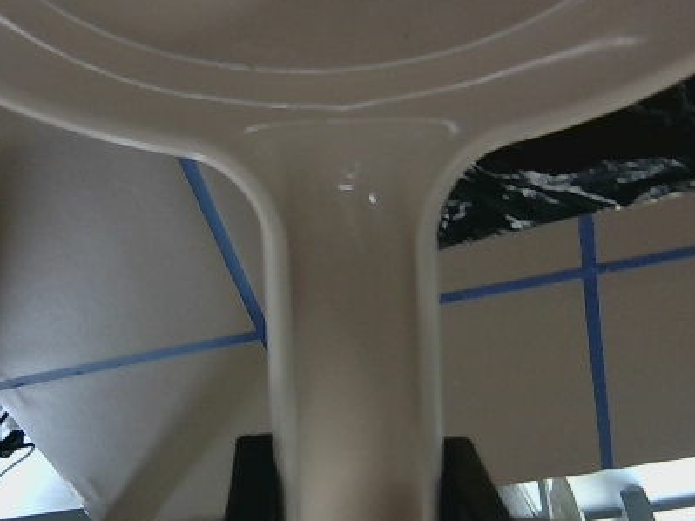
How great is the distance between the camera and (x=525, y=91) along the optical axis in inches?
6.39

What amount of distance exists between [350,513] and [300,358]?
29mm

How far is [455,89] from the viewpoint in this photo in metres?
0.17

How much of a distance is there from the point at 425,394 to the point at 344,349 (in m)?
0.02

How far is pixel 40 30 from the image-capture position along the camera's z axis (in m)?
0.18

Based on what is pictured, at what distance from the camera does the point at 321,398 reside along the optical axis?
0.474 ft

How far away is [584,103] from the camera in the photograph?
0.486 feet

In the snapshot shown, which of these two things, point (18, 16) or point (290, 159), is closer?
point (290, 159)

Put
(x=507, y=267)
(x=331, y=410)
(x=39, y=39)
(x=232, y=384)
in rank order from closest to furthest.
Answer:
(x=331, y=410) < (x=39, y=39) < (x=507, y=267) < (x=232, y=384)

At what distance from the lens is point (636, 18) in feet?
0.56

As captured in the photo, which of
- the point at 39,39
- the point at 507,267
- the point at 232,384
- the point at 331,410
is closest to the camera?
the point at 331,410

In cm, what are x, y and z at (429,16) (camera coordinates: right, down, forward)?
(1.9, -5.7, 19.5)

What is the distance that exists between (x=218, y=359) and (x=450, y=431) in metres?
0.23

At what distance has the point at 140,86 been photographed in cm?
17.6

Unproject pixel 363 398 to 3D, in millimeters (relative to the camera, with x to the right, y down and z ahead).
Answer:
(3, 24, 145)

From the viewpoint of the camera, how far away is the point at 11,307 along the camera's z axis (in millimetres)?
624

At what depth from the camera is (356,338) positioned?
14.5 centimetres

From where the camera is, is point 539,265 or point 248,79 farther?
point 539,265

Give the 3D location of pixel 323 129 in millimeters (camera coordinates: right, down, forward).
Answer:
(-5, -24, 153)

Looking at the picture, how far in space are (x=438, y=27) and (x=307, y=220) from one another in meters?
0.07

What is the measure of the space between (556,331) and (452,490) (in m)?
0.56

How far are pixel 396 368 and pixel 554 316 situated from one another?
21.36 inches

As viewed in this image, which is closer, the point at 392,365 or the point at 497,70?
the point at 392,365
